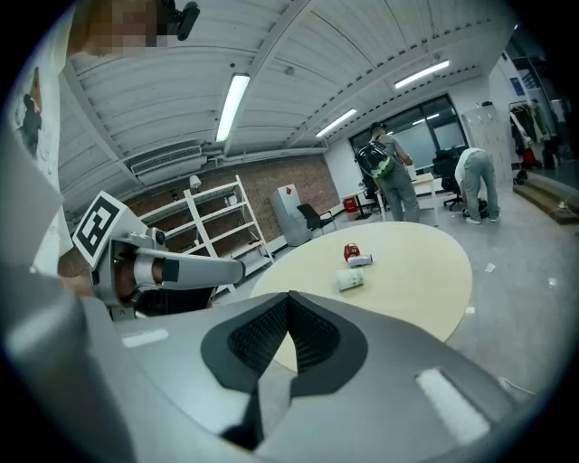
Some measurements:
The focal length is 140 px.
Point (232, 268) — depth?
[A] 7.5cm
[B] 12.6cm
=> B
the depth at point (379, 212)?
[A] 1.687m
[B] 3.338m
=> B
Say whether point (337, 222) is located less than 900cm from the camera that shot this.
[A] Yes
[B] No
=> A
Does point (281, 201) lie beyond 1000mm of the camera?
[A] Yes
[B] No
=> A
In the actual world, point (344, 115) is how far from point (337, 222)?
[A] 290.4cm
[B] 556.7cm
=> A
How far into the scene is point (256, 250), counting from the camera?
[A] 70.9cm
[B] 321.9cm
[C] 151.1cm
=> B
